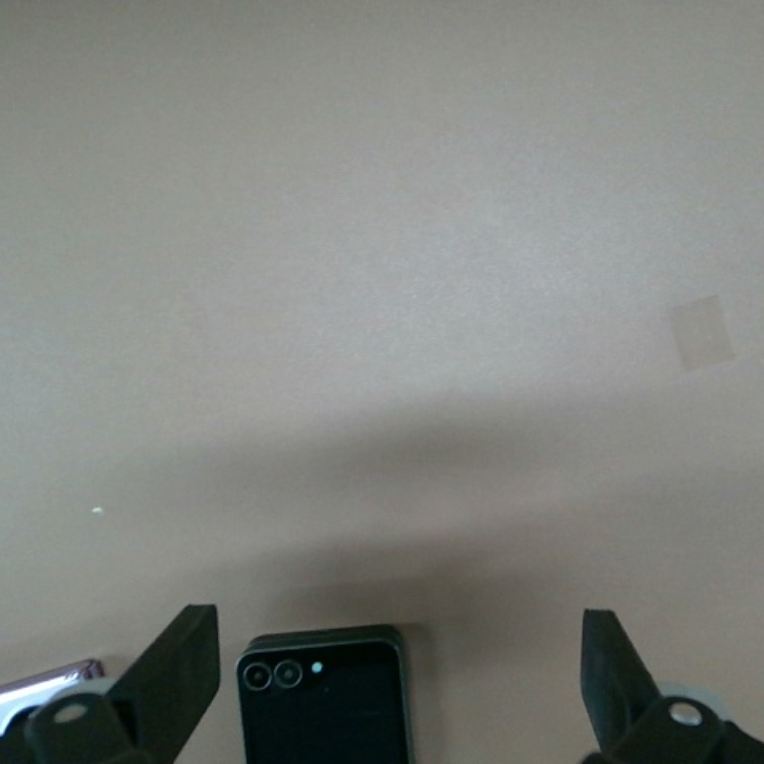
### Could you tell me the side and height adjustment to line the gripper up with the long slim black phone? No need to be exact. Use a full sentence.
The planar move that aligns the end effector with the long slim black phone is 4 cm left and 8 cm down.

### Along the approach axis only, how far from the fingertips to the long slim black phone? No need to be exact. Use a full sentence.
In the pointing direction, the distance still to close between the jaws and the long slim black phone is 9 cm.

